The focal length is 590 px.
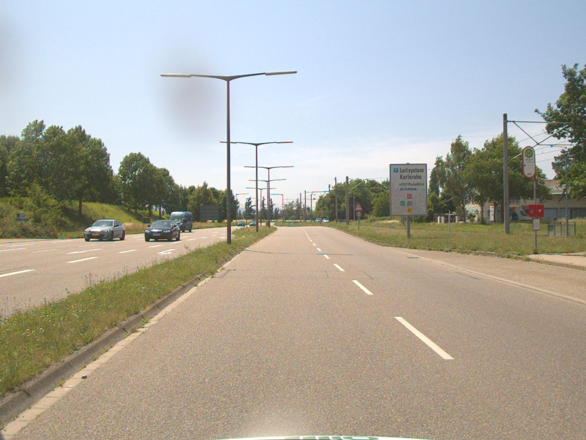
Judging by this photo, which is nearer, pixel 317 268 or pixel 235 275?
pixel 235 275

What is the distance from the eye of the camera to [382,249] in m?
32.0

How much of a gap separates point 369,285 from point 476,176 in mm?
69468

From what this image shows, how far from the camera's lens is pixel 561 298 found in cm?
1230

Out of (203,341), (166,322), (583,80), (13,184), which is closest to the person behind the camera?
(203,341)

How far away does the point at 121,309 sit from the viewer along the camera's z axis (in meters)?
8.84

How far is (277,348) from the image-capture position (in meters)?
7.14

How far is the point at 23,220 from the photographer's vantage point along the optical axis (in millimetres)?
47615

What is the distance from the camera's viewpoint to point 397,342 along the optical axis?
7556mm

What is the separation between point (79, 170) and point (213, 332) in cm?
6157

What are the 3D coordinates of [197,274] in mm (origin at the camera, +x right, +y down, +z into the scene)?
(-2478, 1351, 15325)

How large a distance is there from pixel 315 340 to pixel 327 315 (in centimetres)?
216

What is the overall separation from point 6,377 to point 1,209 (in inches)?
2118

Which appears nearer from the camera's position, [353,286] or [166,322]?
[166,322]

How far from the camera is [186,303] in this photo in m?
11.0

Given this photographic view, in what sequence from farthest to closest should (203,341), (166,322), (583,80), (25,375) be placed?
(583,80) > (166,322) > (203,341) > (25,375)

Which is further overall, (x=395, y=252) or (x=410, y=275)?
(x=395, y=252)

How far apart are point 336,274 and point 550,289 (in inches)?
235

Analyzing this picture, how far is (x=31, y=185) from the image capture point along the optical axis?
2603 inches

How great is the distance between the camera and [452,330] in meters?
8.43

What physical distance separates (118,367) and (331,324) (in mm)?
3488

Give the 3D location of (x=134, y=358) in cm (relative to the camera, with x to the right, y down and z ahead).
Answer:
(-177, 147, 662)

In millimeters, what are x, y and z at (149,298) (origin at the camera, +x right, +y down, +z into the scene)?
(-2448, 1279, 10129)
